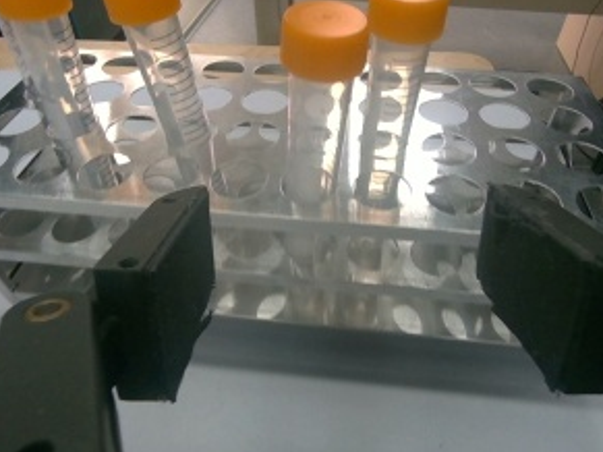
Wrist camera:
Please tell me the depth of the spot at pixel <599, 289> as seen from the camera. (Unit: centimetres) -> roughly 6.7 cm
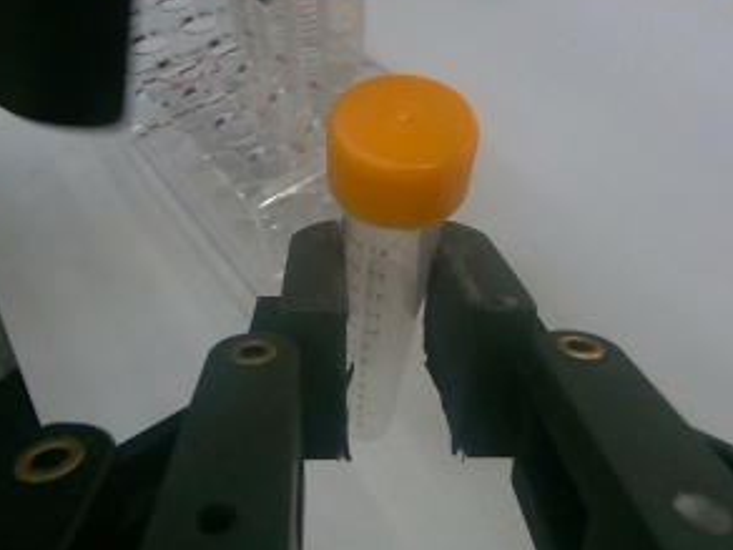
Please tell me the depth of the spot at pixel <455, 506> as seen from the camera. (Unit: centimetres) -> roughly 18.6 cm
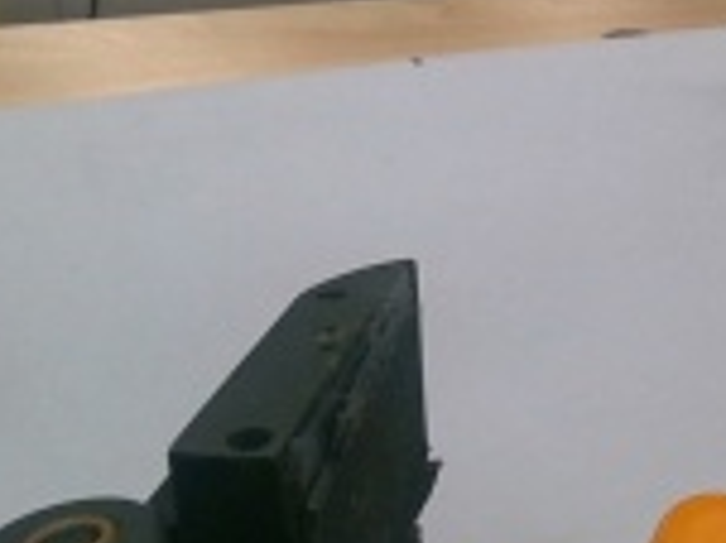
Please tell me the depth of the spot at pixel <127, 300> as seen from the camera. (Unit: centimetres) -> roughly 35.1 cm
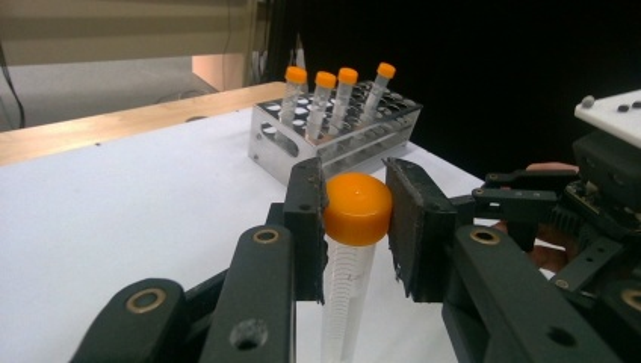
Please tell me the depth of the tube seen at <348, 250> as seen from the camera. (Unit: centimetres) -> roughly 10.2 cm
